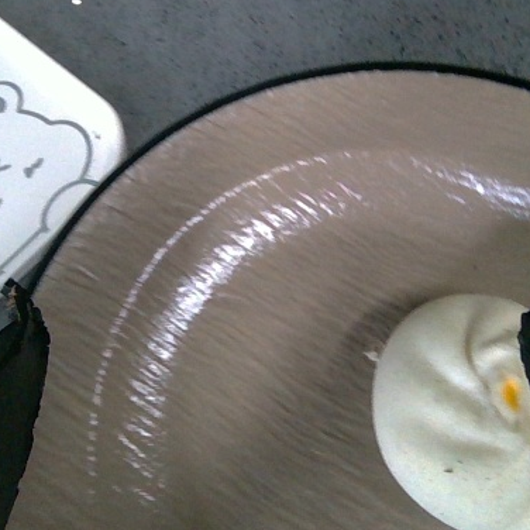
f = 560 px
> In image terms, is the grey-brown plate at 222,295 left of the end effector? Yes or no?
Yes
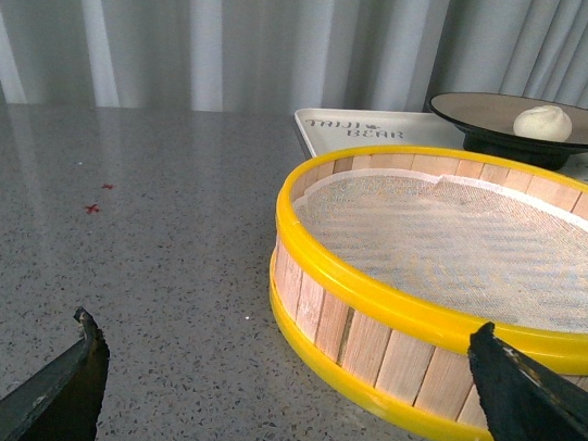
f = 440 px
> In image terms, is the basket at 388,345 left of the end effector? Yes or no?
No
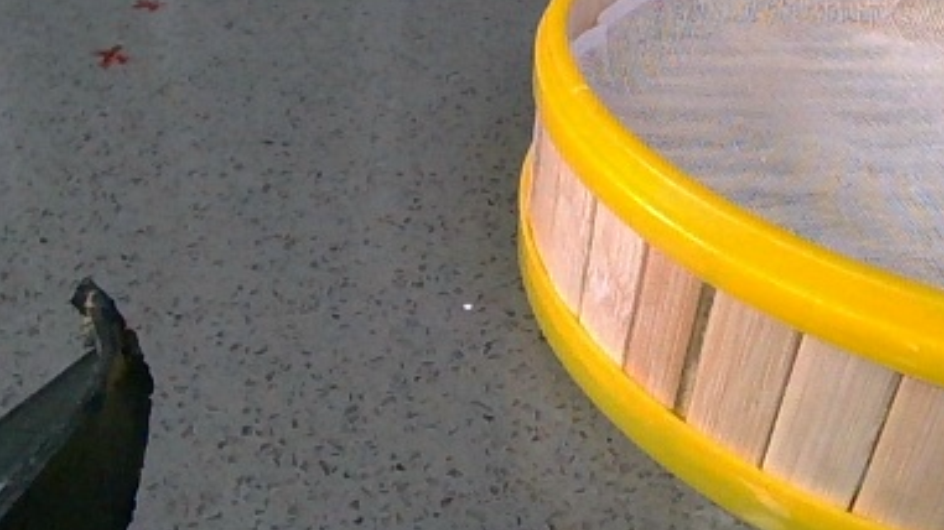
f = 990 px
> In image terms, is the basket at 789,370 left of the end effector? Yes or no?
No
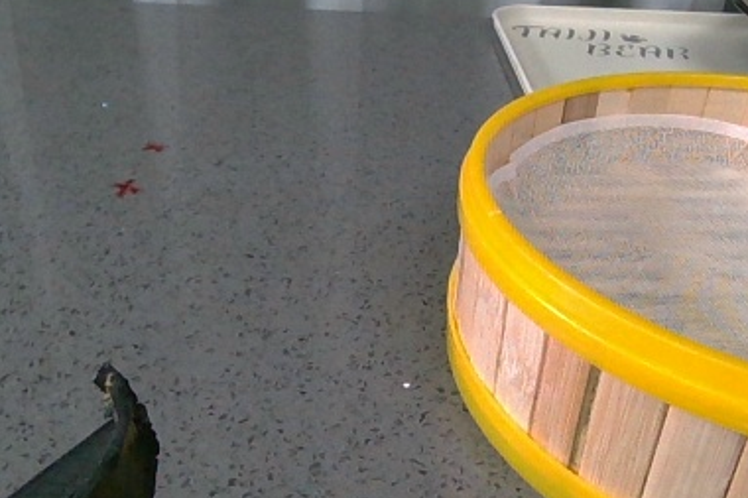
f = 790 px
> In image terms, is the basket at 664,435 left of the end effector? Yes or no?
No
